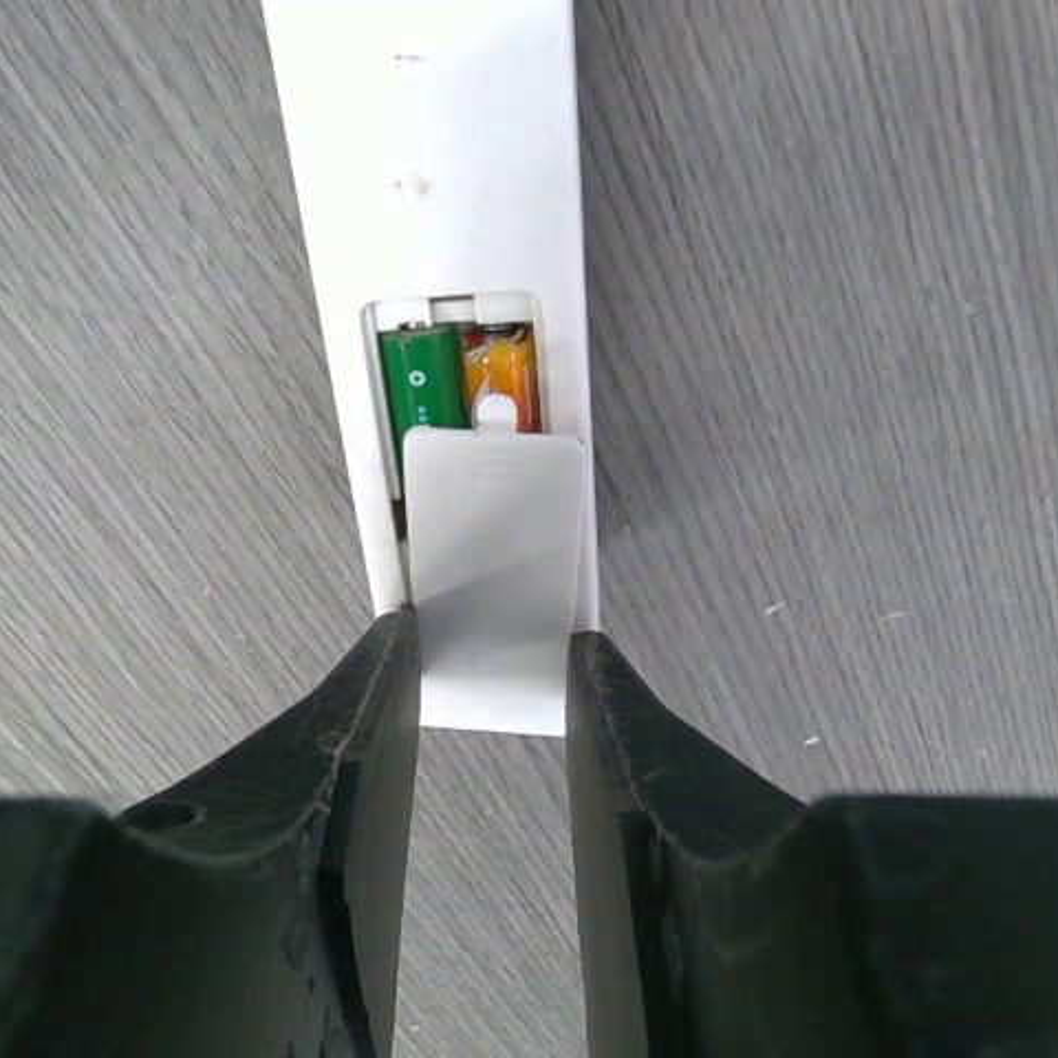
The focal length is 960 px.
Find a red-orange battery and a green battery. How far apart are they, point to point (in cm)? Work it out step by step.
Red-orange battery: at (497, 358), depth ≈ 12.7 cm
Green battery: at (419, 351), depth ≈ 12.6 cm
Offset across the image ≈ 1.0 cm
Depth offset = 12.7 − 12.6 = 0.1 cm
Straight-line distance = √(offset across the image² + depth offset²) = √(1.0² + 0.1²) = 1.0 cm
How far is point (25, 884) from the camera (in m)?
0.033
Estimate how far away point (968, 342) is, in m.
0.151
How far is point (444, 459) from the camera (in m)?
0.130
